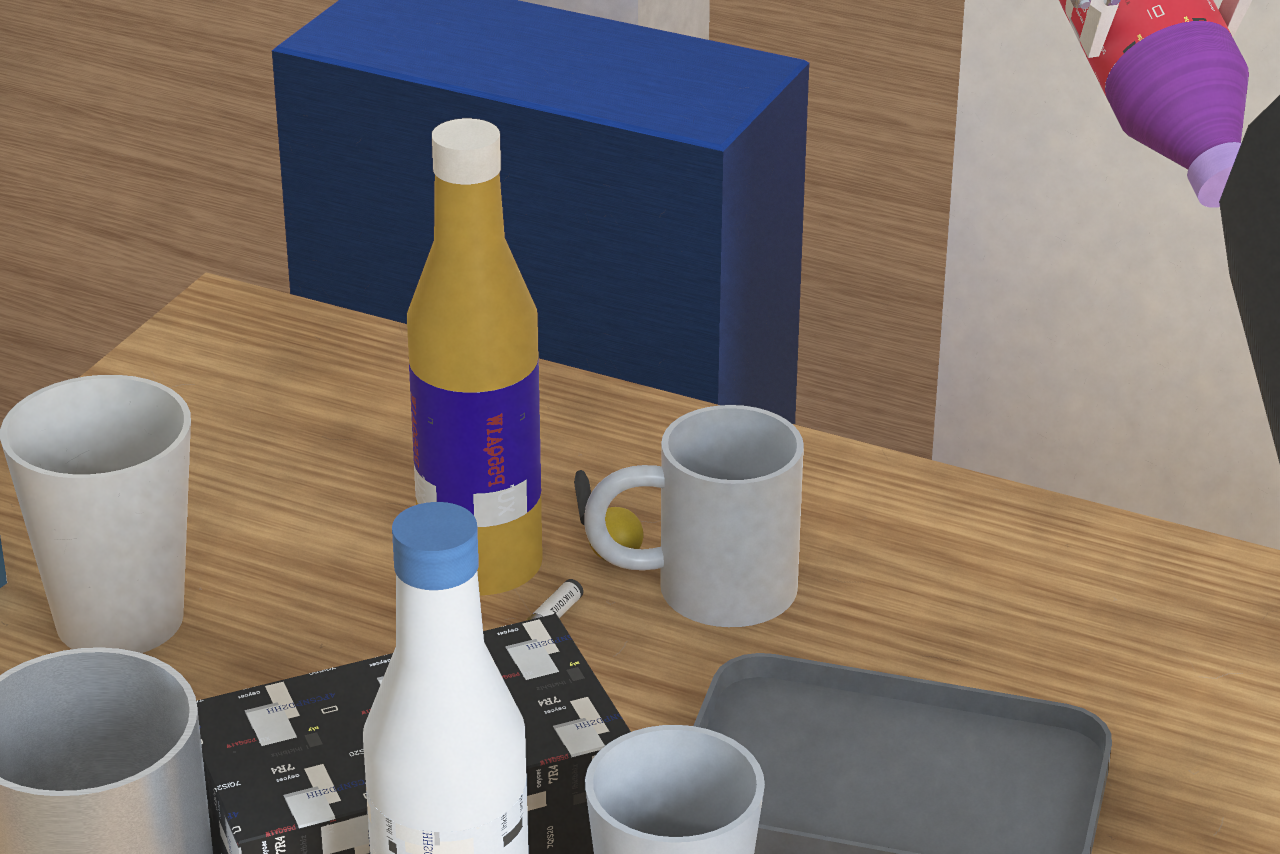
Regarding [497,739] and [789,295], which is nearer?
[497,739]

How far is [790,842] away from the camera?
46.61 inches

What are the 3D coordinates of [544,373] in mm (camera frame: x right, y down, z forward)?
(-51, -29, 1511)

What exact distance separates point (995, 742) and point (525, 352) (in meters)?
0.28

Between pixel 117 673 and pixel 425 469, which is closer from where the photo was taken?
pixel 117 673

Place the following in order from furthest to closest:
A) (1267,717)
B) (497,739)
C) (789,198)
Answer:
1. (789,198)
2. (1267,717)
3. (497,739)

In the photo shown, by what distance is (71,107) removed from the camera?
3850 mm

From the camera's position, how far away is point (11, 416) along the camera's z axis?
127.4 centimetres

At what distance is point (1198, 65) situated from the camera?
49.99 inches

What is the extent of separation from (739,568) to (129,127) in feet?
8.67

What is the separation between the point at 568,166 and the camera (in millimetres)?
2567

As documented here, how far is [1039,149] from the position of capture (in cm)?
260.9

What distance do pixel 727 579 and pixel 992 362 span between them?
4.855 ft

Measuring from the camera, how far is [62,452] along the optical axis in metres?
1.31

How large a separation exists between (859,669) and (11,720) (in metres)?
0.38

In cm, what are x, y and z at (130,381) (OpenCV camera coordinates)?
(-23.5, -2.1, 130.1)

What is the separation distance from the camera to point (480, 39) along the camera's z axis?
104.87 inches
